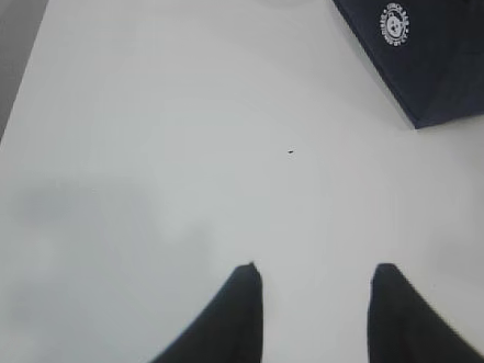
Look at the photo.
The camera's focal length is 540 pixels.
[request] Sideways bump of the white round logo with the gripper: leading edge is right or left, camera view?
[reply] right
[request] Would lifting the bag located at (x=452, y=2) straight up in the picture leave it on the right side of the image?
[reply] yes
